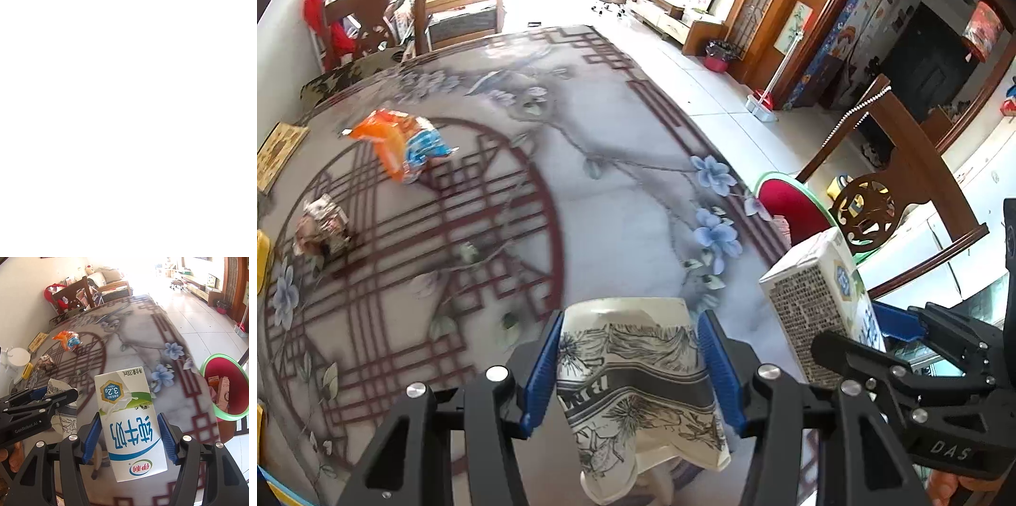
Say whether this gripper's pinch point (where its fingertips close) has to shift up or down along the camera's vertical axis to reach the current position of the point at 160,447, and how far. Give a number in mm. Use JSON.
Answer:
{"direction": "down", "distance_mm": 18}

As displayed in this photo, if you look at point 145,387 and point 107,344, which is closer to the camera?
point 145,387

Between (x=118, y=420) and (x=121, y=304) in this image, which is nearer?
(x=118, y=420)

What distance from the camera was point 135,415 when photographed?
0.329ft

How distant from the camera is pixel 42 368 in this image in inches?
15.79

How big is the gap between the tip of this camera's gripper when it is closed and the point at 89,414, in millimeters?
176

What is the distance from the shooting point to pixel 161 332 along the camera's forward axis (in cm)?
34.5

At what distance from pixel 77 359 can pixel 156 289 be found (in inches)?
122.64

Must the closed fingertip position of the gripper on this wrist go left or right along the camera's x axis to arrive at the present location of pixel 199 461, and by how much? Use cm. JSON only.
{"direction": "right", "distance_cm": 3.7}

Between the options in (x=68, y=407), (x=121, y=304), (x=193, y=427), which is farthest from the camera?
(x=121, y=304)

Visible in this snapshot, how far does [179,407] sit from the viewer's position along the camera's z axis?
225mm

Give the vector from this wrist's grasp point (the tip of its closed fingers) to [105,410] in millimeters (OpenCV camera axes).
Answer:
(-24, -15, -24)

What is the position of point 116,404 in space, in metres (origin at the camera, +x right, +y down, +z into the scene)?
(-0.007, 0.021, 0.104)

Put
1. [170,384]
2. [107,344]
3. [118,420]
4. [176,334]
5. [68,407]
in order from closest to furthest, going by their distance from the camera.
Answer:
[118,420], [68,407], [170,384], [176,334], [107,344]

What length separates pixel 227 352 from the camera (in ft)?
3.320

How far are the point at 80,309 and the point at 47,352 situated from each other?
1.509 feet

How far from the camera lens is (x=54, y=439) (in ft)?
0.858

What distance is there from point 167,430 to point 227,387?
46.0cm

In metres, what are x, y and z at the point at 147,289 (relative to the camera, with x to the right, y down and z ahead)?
(0.547, -2.359, 2.310)

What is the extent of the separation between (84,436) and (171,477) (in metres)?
0.206

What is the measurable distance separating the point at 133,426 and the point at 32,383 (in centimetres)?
53.4

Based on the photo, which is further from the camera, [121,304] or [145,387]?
[121,304]

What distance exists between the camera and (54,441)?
258 millimetres

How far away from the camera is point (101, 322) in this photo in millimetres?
468

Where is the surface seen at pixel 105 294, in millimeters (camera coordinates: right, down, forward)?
(-357, -1552, 1671)

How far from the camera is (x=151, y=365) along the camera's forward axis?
0.293 m

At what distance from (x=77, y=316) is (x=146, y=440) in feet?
2.431
